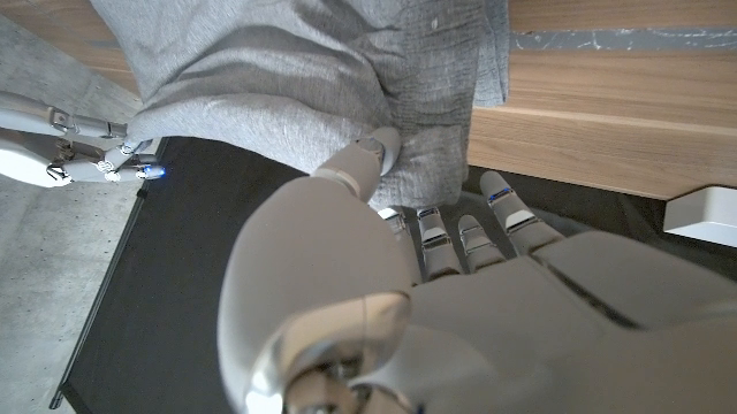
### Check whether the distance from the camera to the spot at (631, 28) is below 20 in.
Yes.

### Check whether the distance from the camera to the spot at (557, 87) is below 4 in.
No.

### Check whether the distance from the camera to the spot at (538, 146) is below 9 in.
No.

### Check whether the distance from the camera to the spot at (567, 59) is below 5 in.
No.

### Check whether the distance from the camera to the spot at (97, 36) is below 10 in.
No.

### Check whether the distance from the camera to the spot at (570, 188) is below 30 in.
Yes.

